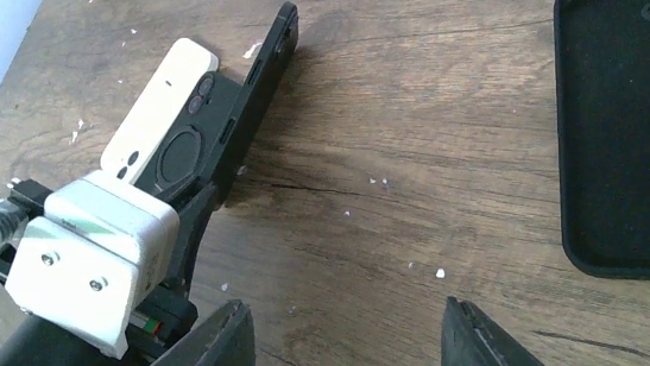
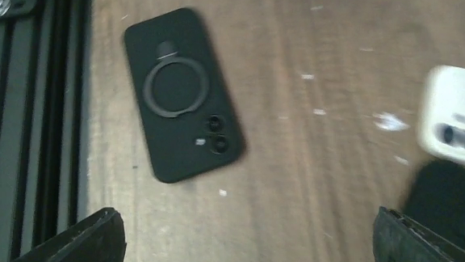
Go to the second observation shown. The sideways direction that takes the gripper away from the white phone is left.
